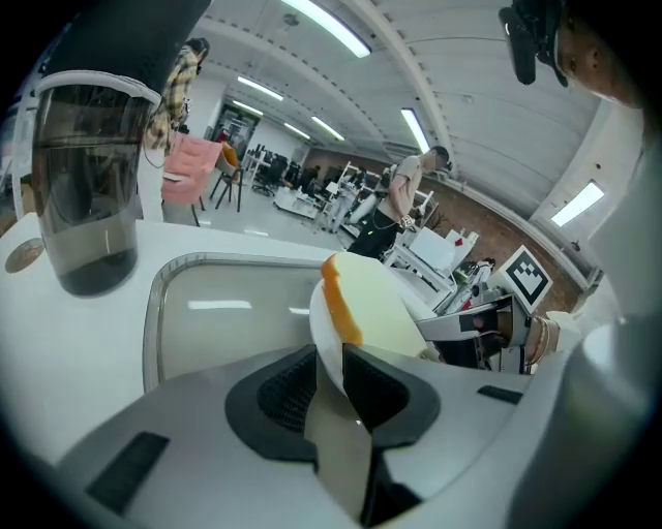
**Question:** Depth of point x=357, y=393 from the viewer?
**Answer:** 0.08 m.

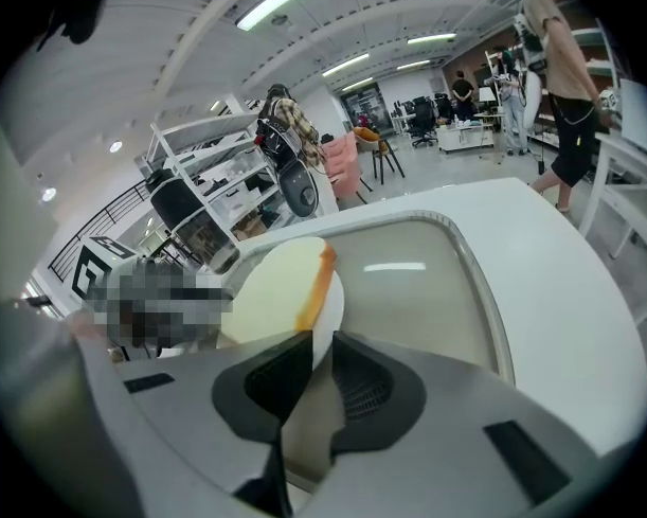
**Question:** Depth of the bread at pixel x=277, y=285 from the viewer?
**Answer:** 0.14 m.

